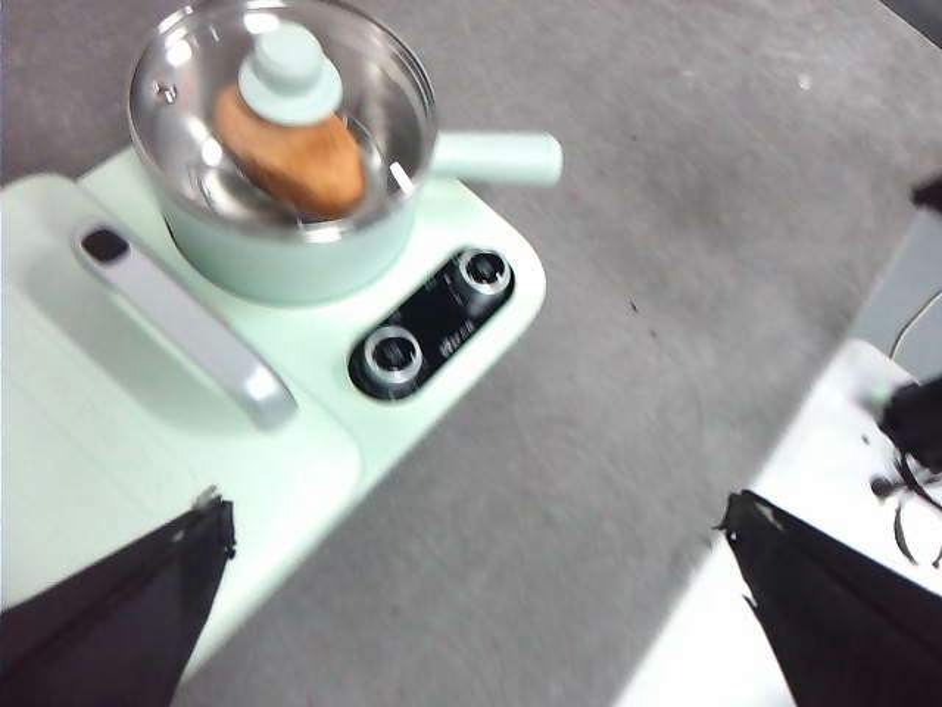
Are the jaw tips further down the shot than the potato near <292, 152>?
yes
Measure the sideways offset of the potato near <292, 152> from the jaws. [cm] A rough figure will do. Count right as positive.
-10
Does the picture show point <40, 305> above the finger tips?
yes
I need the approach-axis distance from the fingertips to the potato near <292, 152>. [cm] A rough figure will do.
25
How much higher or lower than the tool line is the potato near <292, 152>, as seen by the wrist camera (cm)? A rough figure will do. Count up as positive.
+5
